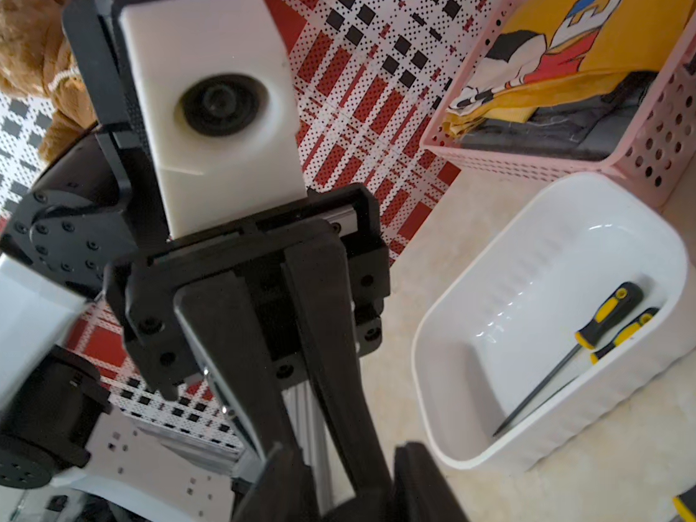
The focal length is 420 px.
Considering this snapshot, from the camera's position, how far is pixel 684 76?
0.316 metres

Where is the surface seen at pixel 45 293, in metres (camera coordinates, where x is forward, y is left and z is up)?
(0.245, 0.179, -0.017)

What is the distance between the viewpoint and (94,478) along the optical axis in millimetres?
379

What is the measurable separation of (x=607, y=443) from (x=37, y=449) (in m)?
0.446

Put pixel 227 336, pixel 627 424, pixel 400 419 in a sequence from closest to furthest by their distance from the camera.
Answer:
pixel 227 336 < pixel 627 424 < pixel 400 419

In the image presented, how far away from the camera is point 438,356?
447 millimetres

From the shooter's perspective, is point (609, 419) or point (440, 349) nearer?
point (609, 419)

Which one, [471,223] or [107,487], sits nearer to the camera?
[107,487]

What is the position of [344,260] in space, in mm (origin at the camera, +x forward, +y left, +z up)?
(137, 1, 1)

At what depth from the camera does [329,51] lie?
1.976 feet

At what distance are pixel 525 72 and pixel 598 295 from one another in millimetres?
229

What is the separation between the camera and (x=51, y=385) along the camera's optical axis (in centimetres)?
36.6

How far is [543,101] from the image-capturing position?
1.307 feet

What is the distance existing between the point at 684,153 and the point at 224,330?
0.396 m

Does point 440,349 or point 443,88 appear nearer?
point 440,349

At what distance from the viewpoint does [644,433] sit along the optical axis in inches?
11.91

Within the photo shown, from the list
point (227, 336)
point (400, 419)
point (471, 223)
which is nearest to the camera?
point (227, 336)

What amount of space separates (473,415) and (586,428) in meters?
0.100

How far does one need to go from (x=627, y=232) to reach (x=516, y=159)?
119 millimetres

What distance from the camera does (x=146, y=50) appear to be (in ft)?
0.262

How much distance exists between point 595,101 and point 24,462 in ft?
1.766

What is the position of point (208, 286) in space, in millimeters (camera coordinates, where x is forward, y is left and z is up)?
(128, 43, -7)

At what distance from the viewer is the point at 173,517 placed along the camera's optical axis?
1.440 ft
